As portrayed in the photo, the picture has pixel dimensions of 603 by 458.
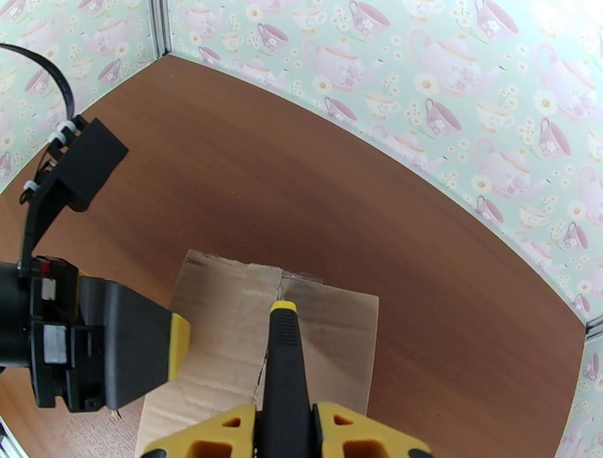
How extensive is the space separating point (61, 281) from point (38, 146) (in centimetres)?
58.6

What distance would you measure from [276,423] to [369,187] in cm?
42.3

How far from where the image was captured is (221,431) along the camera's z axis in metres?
0.07

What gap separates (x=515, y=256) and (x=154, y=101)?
0.70 m

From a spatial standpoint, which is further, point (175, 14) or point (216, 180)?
point (175, 14)

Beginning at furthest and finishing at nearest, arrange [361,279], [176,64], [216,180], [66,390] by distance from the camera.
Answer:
[176,64] → [216,180] → [361,279] → [66,390]

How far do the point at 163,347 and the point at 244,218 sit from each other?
28.2cm

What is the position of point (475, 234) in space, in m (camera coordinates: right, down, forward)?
(0.298, -0.029, 0.446)

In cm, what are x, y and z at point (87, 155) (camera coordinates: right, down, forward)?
(-10.9, -5.2, 13.7)

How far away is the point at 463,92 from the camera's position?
1.172ft

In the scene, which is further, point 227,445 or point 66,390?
point 66,390

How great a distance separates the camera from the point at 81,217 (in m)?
0.38

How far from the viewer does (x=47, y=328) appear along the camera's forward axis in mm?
100

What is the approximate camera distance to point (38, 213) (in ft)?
0.39

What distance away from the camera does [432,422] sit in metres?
0.32

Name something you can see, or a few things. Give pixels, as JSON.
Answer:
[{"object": "black-and-yellow utility knife", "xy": [283, 361]}]

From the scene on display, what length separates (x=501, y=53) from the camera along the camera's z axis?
27.1 cm

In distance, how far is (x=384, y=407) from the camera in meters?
0.32
